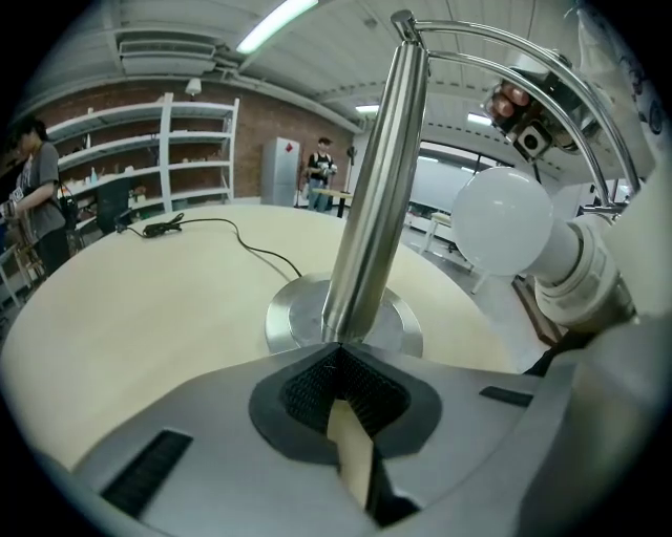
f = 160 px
camera range to the surface at (305, 164)	3.56 metres.
camera range to the surface at (464, 278)	2.06 metres.
camera range to the surface at (254, 181)	2.84 metres.
camera range to the surface at (434, 344)	0.15 metres.
camera range to the surface at (302, 252)	0.29 metres.
camera range to the surface at (256, 174)	2.80 metres.
